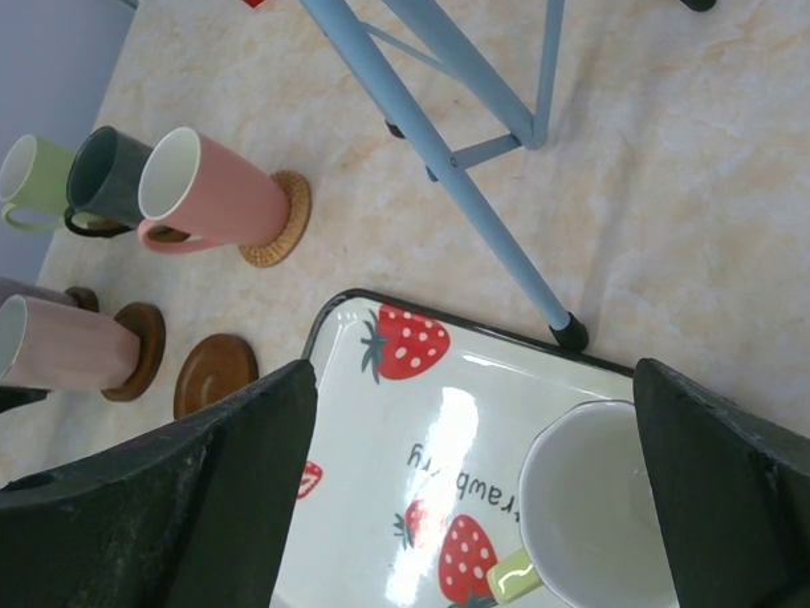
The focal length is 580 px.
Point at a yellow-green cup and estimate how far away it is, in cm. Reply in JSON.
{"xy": [37, 159], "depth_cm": 62.4}
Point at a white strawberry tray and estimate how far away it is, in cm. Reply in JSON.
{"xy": [444, 392], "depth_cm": 41.0}
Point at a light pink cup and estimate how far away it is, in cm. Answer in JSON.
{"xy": [210, 195], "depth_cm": 46.3}
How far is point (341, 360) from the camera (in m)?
0.465
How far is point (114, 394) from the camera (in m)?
0.610
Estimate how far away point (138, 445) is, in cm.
8.9
